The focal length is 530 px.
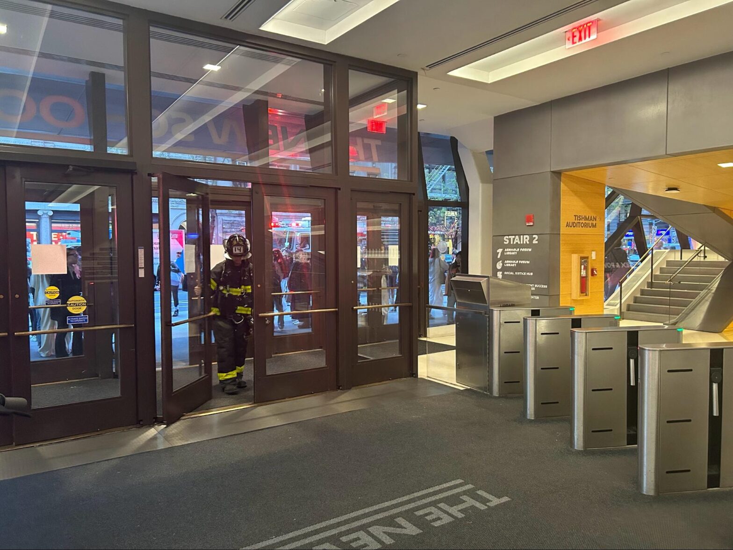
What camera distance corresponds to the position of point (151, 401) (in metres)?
4.71

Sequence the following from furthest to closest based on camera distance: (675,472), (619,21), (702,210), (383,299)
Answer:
(702,210) → (383,299) → (619,21) → (675,472)

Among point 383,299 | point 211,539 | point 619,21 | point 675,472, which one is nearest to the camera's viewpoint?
point 211,539

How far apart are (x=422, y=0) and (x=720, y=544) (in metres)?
4.30

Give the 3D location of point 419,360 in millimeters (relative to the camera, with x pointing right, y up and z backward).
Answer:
(742, -1200, -7480)

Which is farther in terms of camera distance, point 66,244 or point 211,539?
point 66,244

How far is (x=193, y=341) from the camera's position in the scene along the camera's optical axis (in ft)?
17.1

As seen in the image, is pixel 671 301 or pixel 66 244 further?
pixel 671 301

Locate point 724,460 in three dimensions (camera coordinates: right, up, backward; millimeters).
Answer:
(2263, -1169, -3350)

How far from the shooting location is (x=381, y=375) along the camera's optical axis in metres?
6.19

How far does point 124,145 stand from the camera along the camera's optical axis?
455 centimetres

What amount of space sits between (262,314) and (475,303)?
235 cm

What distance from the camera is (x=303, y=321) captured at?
20.9 ft

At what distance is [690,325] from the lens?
36.3 ft

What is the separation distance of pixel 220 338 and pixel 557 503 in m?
3.90

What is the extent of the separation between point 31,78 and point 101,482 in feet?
10.2

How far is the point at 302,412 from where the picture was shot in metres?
5.05

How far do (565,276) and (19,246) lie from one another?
6.55m

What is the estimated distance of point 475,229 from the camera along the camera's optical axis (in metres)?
10.3

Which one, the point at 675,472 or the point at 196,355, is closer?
the point at 675,472

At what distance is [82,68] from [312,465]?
3.70m

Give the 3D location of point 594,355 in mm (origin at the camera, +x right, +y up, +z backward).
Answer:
(1734, -615, -4035)

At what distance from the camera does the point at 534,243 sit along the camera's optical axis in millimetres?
7637
